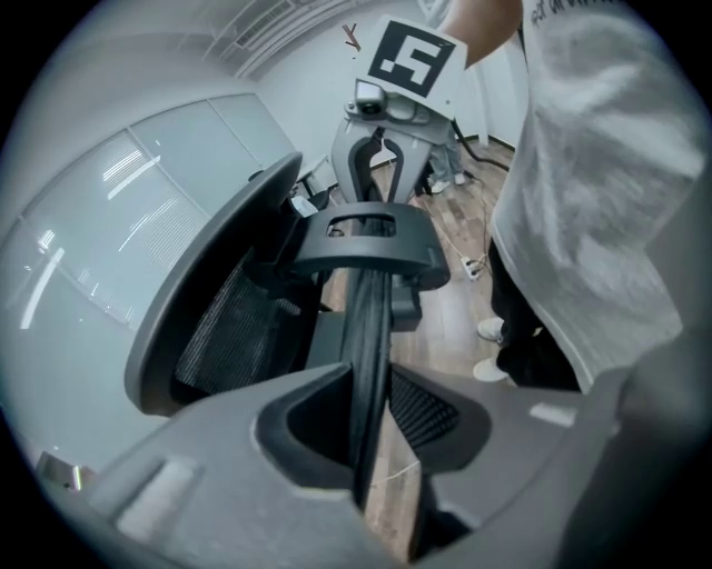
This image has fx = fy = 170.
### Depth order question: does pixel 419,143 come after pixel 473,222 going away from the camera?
No

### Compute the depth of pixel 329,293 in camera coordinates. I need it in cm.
170cm

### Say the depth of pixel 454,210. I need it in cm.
154cm

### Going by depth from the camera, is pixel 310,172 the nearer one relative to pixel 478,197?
No

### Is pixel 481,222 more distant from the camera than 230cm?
No

